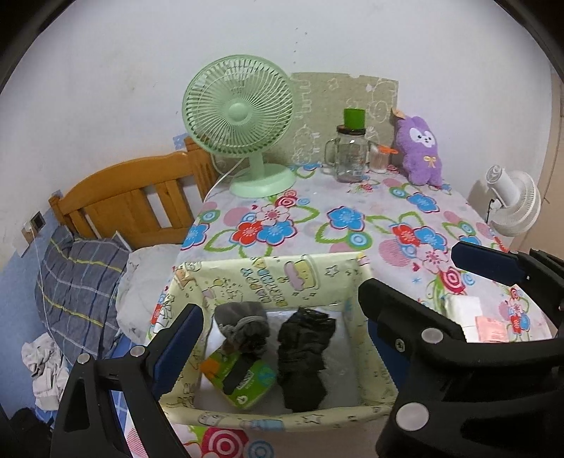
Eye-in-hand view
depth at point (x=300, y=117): 53.0cm.
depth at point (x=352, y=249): 34.4cm.
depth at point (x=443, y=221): 38.0cm.
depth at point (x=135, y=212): 68.1cm.
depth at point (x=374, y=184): 50.6cm.
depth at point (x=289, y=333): 19.0cm.
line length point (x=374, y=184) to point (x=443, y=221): 20.1cm.
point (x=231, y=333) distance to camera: 19.3cm.
